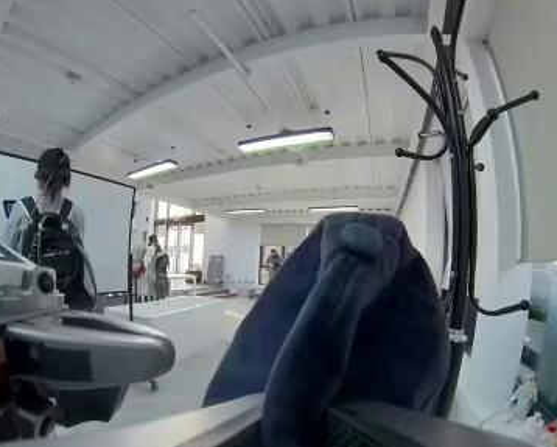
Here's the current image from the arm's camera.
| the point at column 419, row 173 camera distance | 3.20 meters |
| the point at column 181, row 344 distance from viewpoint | 2.33 meters |
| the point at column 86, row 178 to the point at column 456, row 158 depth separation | 1.15 meters |
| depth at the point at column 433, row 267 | 2.49 meters |
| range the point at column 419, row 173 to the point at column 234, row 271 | 3.92 meters |
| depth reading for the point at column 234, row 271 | 4.94 meters |
